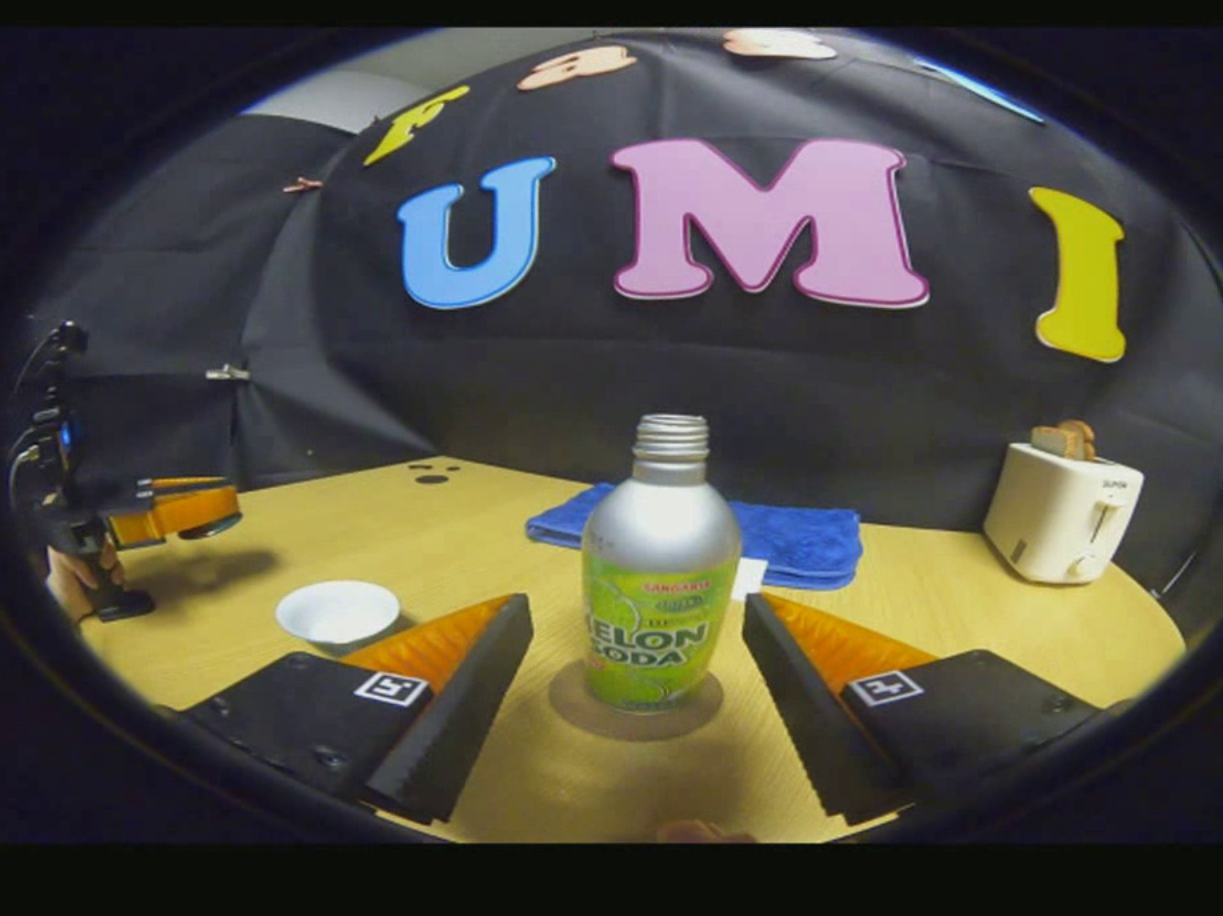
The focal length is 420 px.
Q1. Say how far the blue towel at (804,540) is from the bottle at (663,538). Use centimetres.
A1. I get 29.2 cm.

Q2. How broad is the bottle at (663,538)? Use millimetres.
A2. About 61 mm, judging by the image.

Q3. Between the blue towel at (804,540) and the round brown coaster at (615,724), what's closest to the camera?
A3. Closer: the round brown coaster

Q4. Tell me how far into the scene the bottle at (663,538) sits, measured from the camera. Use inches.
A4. About 6.0 in from the camera.

